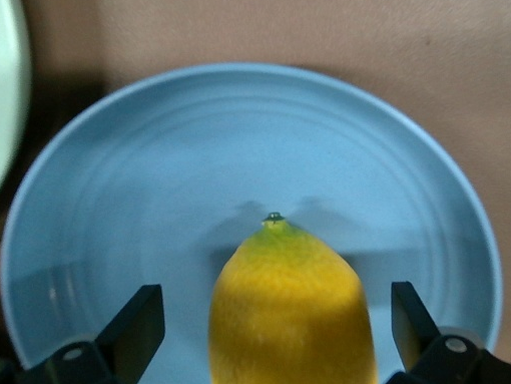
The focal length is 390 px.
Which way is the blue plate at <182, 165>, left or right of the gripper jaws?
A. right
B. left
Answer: B. left
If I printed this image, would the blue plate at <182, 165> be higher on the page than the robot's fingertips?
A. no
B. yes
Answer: B. yes
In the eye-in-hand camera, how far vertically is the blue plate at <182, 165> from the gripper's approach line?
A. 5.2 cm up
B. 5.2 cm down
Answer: A. 5.2 cm up
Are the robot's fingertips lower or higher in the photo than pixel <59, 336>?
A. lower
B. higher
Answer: B. higher
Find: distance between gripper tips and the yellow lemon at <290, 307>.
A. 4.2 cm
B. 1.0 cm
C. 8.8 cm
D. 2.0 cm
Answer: A. 4.2 cm
